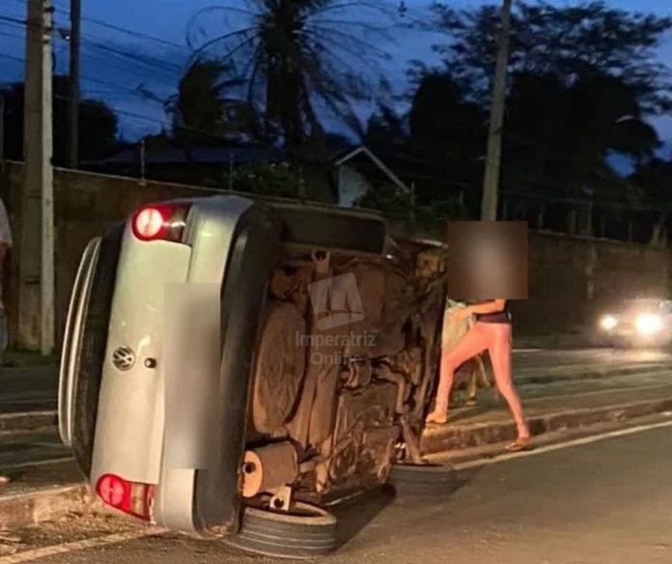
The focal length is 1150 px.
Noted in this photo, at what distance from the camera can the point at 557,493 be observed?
8.37 meters

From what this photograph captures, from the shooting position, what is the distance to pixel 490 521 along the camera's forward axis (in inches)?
291

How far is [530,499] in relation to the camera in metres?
8.16

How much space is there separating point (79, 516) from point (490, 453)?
4321 millimetres

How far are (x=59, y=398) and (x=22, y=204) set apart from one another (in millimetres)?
14210

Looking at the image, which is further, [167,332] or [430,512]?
[430,512]

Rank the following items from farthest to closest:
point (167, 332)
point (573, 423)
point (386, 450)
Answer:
point (573, 423), point (386, 450), point (167, 332)

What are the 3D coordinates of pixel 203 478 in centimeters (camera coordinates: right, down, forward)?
(-63, 93, 545)

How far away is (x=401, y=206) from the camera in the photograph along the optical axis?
102ft

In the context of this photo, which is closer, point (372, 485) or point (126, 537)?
point (126, 537)

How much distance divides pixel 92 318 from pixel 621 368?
52.4 feet

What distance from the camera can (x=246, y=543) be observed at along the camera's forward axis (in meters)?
6.12

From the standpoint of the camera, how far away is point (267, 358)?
5.79 meters

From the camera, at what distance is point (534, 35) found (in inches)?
1761

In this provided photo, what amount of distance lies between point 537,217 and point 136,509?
118 ft

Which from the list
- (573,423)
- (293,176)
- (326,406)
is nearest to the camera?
(326,406)

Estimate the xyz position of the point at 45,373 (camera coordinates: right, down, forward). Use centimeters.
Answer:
(-411, 129, 1627)

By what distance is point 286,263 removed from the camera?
6023 mm

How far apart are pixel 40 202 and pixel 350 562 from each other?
13.8 metres

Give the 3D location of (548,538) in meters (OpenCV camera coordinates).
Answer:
(1.30, 1.56, 7.00)

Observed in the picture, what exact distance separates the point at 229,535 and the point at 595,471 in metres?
4.41

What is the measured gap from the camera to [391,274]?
279 inches

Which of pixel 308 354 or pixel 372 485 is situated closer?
pixel 308 354
